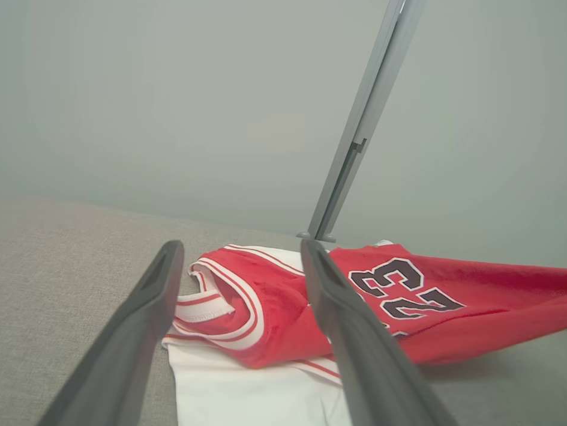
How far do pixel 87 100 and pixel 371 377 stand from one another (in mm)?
702

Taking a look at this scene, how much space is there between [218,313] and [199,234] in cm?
19.0

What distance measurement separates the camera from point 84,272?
26.6cm

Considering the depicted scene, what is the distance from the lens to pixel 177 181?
2.203ft

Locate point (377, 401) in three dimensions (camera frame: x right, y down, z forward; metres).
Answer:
(0.019, 0.037, 0.058)

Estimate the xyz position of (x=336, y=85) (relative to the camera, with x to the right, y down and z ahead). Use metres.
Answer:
(0.111, -0.268, 0.652)

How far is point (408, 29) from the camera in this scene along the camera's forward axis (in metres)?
0.639

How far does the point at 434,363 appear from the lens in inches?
11.34

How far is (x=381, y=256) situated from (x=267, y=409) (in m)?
0.229

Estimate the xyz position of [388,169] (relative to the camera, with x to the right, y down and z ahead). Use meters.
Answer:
(0.257, -0.106, 0.770)

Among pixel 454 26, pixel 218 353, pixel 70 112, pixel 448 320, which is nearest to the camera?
pixel 218 353

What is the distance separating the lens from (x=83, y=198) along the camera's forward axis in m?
0.640

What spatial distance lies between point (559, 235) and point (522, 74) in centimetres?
53.3

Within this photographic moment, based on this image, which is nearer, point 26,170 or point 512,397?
point 512,397

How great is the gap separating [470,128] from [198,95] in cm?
63.4

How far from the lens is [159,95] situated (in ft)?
1.930

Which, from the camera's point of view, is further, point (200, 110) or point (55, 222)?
point (200, 110)

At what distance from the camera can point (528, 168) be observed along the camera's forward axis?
0.825 m

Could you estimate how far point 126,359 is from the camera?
0.187ft

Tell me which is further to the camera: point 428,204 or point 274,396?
point 428,204

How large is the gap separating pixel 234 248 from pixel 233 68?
0.411 metres

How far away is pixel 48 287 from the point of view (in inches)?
9.35

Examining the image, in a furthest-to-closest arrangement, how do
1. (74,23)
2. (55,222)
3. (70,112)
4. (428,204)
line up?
(428,204), (70,112), (74,23), (55,222)
